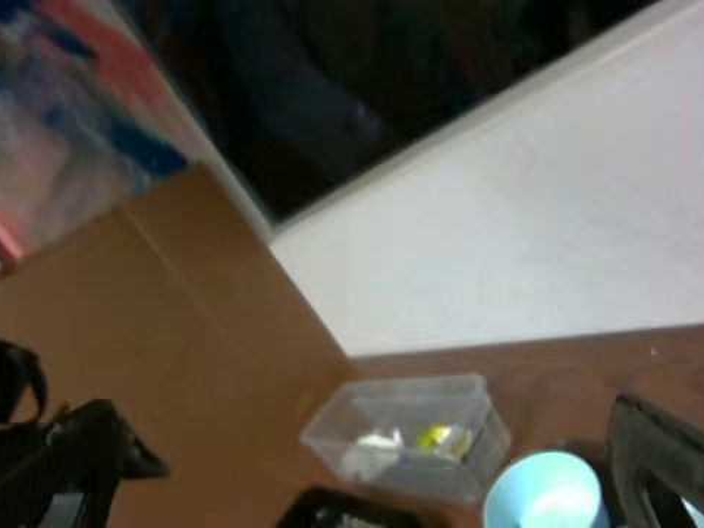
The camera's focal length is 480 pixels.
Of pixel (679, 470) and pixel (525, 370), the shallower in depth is pixel (679, 470).
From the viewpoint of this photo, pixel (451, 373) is 85.7cm away.
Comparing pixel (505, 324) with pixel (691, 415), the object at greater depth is pixel (505, 324).
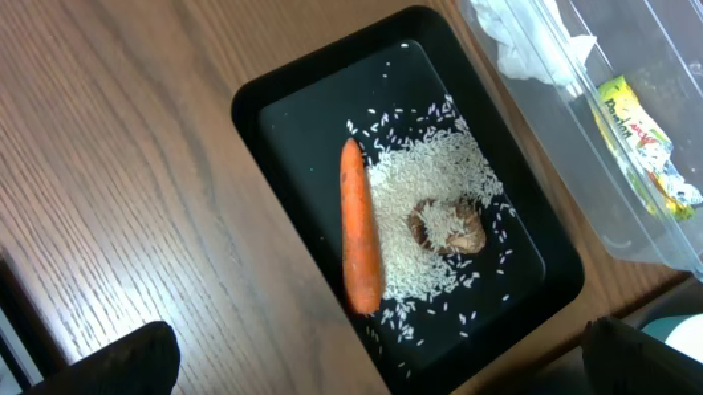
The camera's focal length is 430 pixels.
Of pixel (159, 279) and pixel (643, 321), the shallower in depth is pixel (159, 279).
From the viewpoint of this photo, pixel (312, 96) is 35.3cm away.
